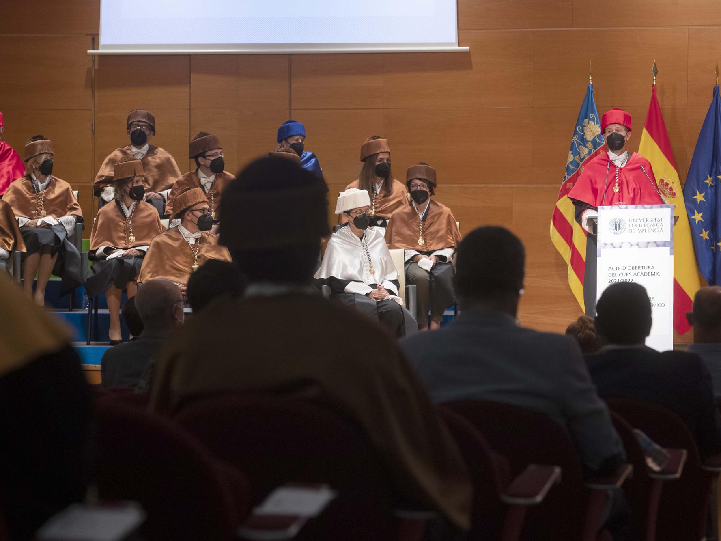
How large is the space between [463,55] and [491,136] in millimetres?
842

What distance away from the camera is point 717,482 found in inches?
192

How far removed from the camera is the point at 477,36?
17052 millimetres

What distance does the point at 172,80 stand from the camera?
17286 millimetres

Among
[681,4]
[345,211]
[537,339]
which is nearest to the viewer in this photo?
[537,339]

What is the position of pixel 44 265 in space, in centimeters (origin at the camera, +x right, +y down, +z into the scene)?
(-238, -4, 1312)

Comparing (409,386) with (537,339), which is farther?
(537,339)

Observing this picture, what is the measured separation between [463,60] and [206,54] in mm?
2536

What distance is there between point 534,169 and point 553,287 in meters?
1.18

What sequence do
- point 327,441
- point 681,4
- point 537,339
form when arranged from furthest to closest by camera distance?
point 681,4 → point 537,339 → point 327,441

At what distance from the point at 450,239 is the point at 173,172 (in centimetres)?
280

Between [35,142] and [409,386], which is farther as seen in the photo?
[35,142]

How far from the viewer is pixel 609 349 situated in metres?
4.88

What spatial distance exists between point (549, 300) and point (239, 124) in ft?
11.5

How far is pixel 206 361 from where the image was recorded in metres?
2.81

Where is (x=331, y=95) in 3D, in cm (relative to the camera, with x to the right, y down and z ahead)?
(-29, -173, 1722)

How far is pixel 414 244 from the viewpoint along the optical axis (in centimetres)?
1443

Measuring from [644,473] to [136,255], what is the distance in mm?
9206

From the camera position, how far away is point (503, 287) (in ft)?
13.0

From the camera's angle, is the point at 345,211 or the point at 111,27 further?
the point at 111,27

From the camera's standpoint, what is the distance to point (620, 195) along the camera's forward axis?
14.6m

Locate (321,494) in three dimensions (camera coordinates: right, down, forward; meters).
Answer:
(-0.05, 0.29, 2.29)

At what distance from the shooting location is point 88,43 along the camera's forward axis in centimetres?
1736
